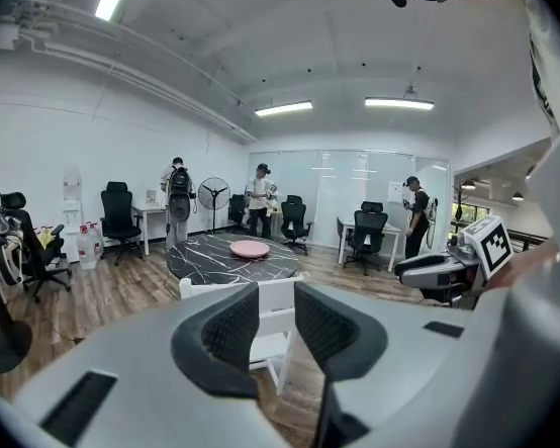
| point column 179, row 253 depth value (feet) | 2.5 |
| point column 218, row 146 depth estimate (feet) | 11.2 |
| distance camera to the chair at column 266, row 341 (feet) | 2.0 |
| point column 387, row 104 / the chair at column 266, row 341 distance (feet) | 10.8 |
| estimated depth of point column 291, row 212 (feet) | 9.2 |
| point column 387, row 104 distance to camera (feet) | 5.8 |
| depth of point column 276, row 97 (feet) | 9.8 |
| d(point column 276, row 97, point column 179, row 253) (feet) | 12.9 |
